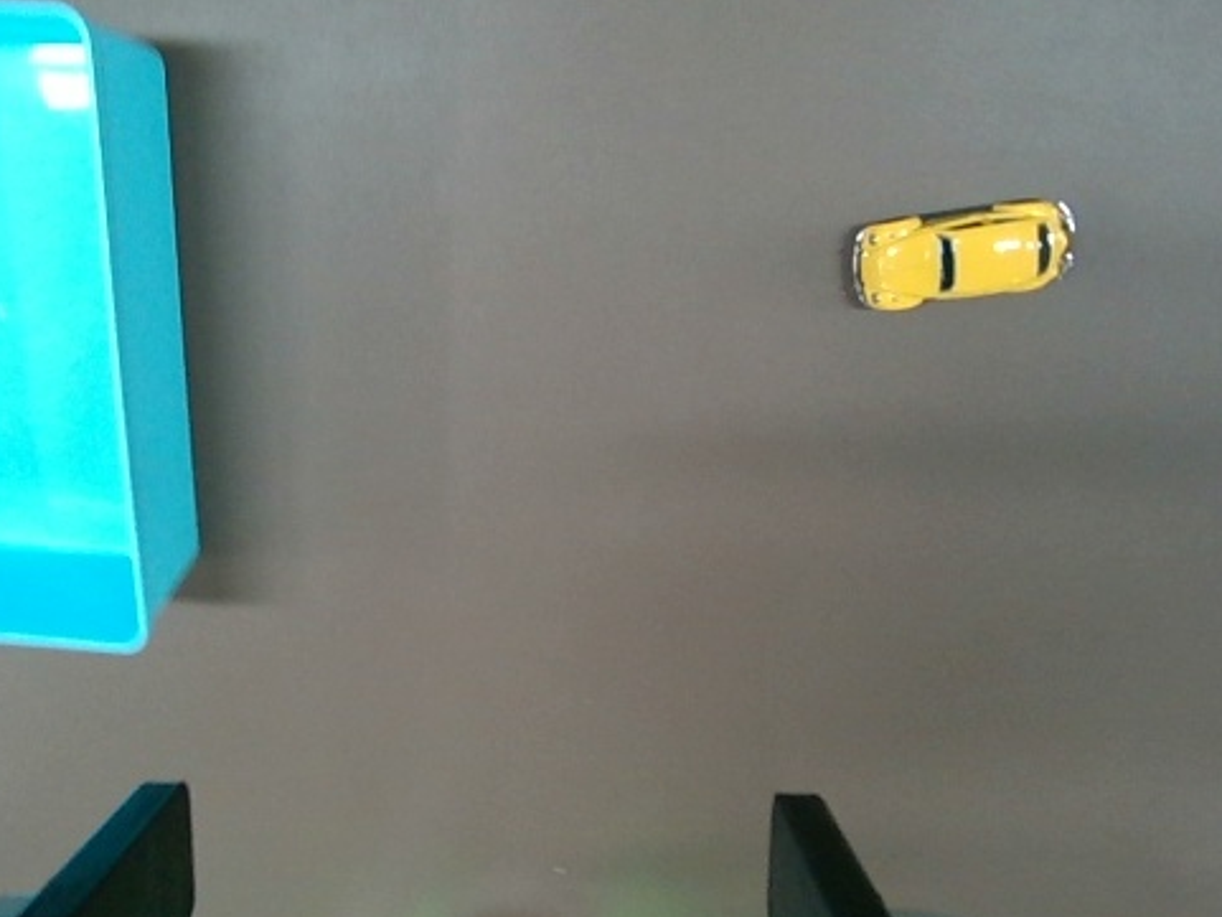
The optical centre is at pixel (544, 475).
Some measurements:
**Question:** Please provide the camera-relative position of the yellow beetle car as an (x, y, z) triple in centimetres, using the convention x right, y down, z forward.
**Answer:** (23.7, -11.7, 50.1)

